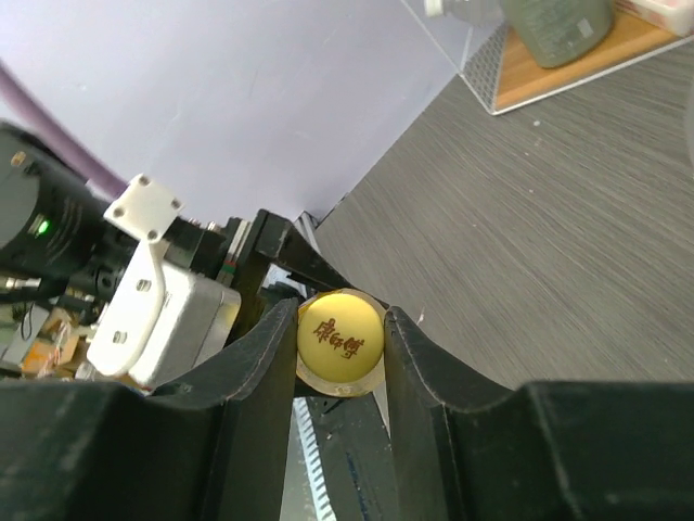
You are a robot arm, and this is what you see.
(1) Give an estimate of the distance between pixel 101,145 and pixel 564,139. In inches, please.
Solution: Approx. 26.3 in.
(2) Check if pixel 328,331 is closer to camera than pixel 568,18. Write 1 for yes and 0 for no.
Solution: 1
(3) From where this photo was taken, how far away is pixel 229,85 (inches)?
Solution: Approx. 26.0 in.
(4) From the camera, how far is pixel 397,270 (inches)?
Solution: Approx. 22.2 in.
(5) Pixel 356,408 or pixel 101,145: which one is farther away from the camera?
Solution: Pixel 101,145.
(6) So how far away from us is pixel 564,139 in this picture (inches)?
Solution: Approx. 18.1 in.
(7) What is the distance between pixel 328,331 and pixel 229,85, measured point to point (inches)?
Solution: Approx. 24.8 in.
